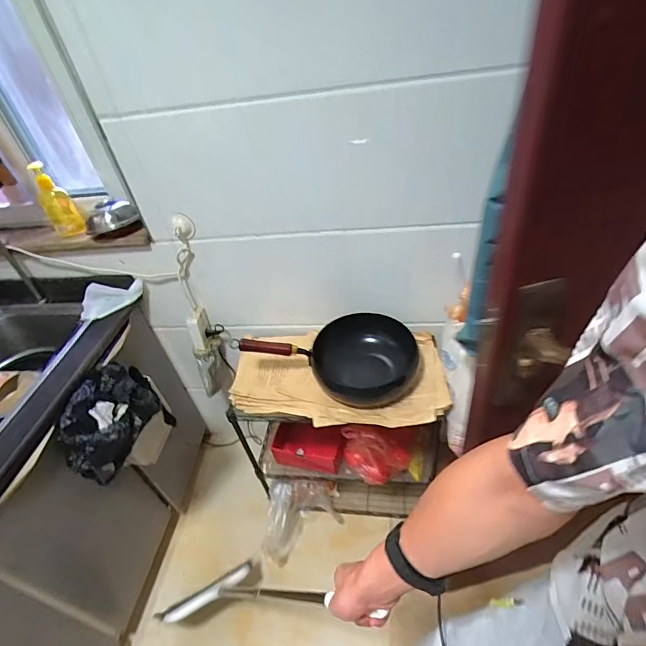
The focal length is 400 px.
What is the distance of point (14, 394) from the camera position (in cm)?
105.2

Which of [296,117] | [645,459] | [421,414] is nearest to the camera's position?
[645,459]

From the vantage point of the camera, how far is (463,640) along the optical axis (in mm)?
595

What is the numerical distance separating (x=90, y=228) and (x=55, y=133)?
29.2 centimetres

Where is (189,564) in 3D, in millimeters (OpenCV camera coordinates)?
(-435, 786, 1303)

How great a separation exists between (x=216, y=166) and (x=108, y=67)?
1.159ft

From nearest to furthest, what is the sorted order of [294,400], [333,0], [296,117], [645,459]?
[645,459], [333,0], [296,117], [294,400]

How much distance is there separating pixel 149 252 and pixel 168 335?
0.321 metres

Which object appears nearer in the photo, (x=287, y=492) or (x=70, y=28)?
(x=70, y=28)

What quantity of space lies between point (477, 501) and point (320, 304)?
827 millimetres

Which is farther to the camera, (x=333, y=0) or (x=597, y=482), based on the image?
(x=333, y=0)

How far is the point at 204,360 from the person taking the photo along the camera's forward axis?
3.909 ft

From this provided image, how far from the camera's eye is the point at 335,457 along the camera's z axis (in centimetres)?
117.8

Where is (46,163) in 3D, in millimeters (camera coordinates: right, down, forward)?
(-765, -442, 1108)

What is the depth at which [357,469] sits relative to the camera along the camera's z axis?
3.769 ft

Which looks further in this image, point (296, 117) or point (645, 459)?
point (296, 117)

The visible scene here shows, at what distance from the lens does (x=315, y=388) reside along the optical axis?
1.048 m

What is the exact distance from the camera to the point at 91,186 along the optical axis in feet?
3.677

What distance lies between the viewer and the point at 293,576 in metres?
1.221

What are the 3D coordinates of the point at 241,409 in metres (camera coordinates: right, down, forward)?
(-0.207, 0.222, 1.022)

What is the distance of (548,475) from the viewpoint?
287mm

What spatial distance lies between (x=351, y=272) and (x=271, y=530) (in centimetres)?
79.1

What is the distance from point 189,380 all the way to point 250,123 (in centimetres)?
92.8
